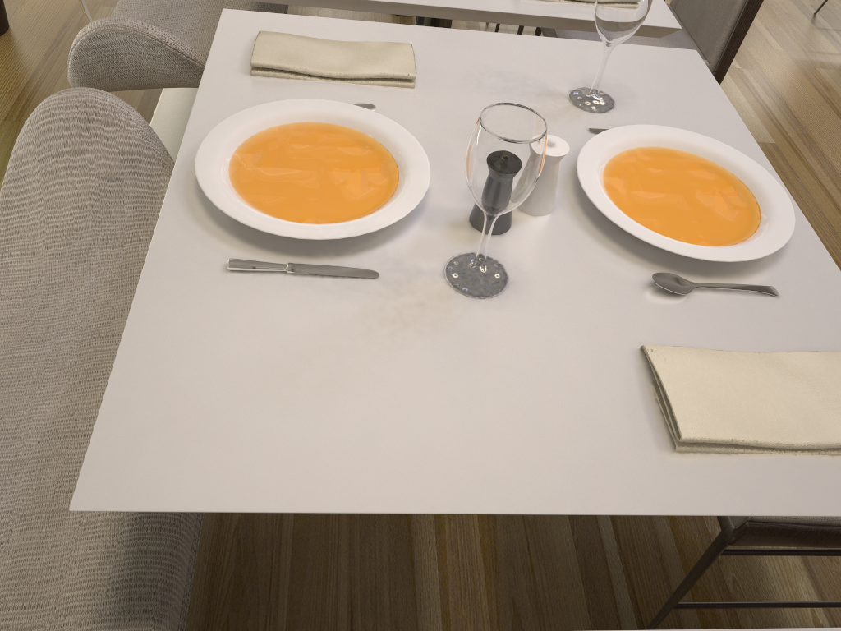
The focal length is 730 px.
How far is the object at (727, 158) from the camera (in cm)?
108.2
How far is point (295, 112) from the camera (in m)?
1.001
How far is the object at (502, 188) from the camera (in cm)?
85.1
